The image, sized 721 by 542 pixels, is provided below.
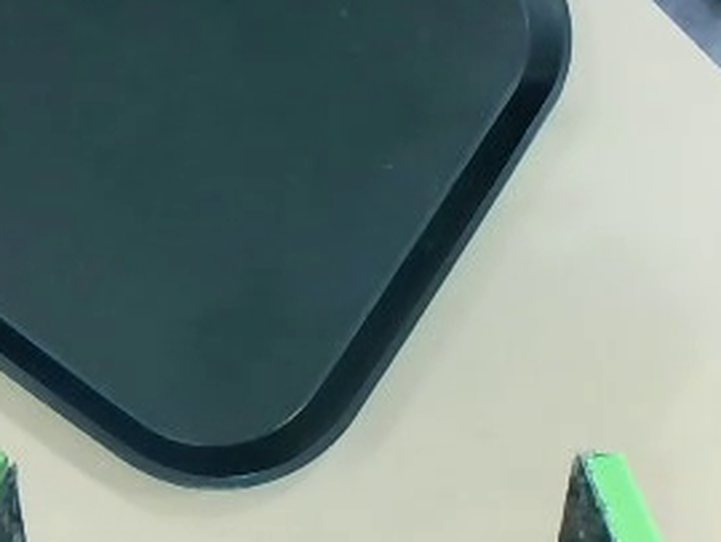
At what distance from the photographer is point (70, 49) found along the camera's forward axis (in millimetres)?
329

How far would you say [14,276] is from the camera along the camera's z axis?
1.038 feet

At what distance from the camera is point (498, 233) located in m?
0.388

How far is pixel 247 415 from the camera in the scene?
0.342m

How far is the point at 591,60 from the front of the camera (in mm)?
411

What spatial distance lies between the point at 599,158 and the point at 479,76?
67 millimetres

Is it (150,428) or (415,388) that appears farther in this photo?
(415,388)

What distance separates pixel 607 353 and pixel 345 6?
0.180 m

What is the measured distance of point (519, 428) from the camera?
384mm

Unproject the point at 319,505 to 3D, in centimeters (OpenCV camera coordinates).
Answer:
(-1.5, 8.7, 35.2)

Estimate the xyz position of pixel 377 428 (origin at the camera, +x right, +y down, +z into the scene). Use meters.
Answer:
(0.007, 0.060, 0.363)

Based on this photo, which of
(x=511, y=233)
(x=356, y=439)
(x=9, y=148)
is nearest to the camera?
(x=9, y=148)

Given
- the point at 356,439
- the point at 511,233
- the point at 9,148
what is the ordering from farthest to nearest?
the point at 511,233
the point at 356,439
the point at 9,148

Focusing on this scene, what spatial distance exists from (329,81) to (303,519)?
0.165 m

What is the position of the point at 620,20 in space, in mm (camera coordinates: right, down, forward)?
(119, -112, 418)

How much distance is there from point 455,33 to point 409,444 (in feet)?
0.540

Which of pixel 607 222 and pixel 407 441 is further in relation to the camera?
pixel 607 222

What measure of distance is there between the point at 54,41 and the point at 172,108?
0.049 m

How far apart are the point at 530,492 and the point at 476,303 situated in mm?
81

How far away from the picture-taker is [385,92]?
1.215 ft

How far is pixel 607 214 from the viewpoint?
1.336 feet

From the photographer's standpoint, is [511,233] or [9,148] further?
[511,233]

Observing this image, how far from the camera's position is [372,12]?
37.1 cm
